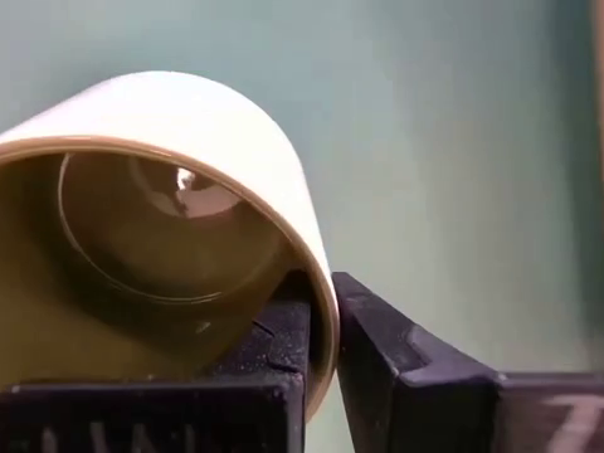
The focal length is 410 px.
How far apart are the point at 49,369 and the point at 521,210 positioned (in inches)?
8.35

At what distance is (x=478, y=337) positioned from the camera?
25.0cm

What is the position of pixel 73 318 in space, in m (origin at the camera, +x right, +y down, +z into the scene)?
(-0.071, 0.029, 0.124)

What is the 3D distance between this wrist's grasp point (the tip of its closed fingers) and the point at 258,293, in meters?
0.038

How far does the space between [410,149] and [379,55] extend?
4.2cm

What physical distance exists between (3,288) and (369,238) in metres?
0.145

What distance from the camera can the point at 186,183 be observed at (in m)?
0.141

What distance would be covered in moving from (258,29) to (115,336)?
116 millimetres

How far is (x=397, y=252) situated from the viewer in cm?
20.4

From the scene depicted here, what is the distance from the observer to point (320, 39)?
0.151m

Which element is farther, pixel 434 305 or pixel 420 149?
pixel 434 305

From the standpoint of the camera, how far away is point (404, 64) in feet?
0.531

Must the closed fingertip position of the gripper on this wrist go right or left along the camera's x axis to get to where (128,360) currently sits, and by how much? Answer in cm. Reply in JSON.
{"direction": "left", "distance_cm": 6.2}

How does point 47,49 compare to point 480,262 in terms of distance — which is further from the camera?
point 480,262

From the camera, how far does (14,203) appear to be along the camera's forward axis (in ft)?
0.363

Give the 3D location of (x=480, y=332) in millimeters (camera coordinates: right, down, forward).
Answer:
(108, 64, 247)

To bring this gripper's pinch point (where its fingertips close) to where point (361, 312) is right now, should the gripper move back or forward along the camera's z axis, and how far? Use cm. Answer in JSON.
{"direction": "back", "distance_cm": 2.9}

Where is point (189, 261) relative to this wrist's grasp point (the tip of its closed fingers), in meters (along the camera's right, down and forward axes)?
(-0.048, -0.007, 0.033)

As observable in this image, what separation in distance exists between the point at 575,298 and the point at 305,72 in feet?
0.709

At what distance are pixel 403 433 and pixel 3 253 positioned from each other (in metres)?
0.111

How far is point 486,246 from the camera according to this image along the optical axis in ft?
0.705

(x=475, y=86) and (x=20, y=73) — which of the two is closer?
(x=20, y=73)

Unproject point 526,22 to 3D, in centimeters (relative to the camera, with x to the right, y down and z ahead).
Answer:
(9.0, -8.2, 16.4)

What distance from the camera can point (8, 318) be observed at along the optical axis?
10.7cm

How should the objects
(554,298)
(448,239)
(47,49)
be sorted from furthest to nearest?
(554,298), (448,239), (47,49)

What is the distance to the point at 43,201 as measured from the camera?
123mm

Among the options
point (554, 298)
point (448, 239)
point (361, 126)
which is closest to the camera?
point (361, 126)
